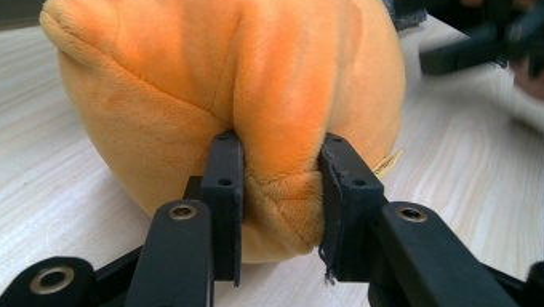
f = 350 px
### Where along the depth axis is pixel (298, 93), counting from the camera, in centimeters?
The camera is 8.9 cm from pixel (298, 93).

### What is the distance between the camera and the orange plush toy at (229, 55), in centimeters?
I'd say 9.0 cm.

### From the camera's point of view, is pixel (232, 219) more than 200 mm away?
No.

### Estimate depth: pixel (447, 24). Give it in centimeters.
Close to 44.7 cm.

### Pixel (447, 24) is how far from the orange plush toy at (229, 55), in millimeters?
447 mm

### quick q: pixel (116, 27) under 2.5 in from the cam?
No.

